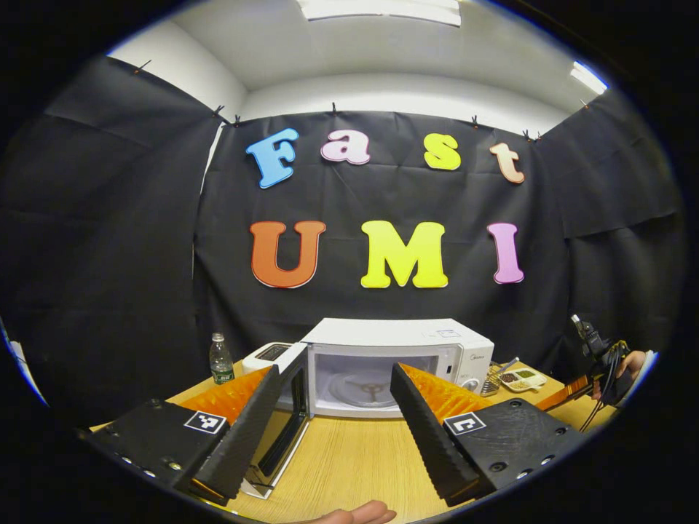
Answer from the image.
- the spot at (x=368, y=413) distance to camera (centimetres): 40.5
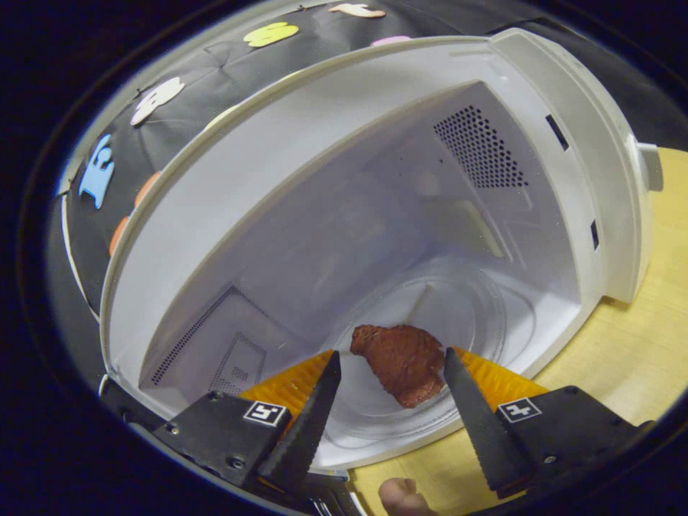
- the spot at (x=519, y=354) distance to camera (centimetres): 11.8
